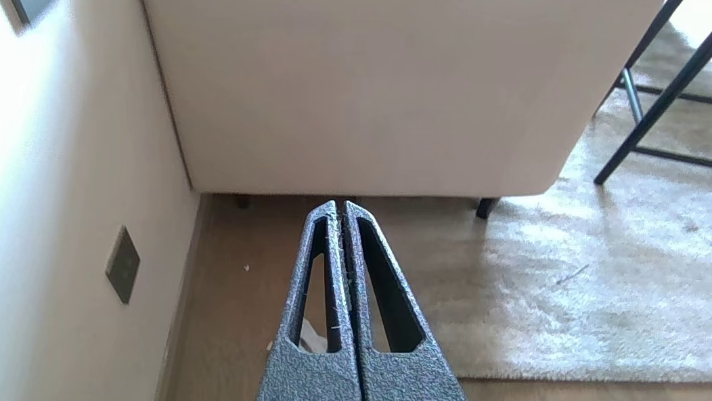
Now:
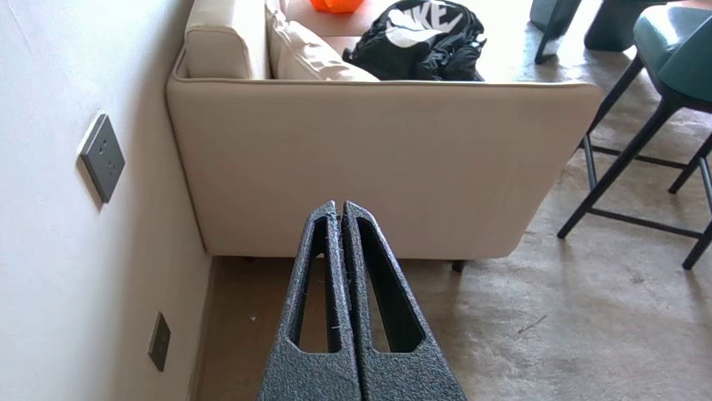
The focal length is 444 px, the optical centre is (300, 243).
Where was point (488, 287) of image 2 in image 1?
[519, 235]
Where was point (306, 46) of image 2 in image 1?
out of view
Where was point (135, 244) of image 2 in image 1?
[82, 111]
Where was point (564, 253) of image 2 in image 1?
[604, 200]
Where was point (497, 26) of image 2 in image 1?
out of view
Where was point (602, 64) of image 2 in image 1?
hidden
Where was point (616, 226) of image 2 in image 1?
[660, 173]
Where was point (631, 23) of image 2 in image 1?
out of view
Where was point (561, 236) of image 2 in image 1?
[598, 182]
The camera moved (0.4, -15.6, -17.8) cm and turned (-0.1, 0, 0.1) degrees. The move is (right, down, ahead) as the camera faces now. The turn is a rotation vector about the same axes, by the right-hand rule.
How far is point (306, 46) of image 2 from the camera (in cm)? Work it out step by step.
Match in image 1: out of view, so can't triangulate
Depth by eye ≈ 101.4 cm
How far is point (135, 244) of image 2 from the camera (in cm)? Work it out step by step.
Match in image 1: (82, 111)
Lens distortion: small
With the camera's turn undone = (82, 111) rotated by (0.1, 0, -0.1) degrees = (82, 111)
Parallax in y = 111 - 244 = -133 px
Pixels from centre = 111 - 243 = -132 px
Depth = (focal length * move down - pixels from centre * move ahead) / parallax = (444 * (-15.6) - (-132) * (-17.8)) / (-133) = (-6926.4 - 2349.6) / (-133) = -9276 / (-133) = 69.7 cm
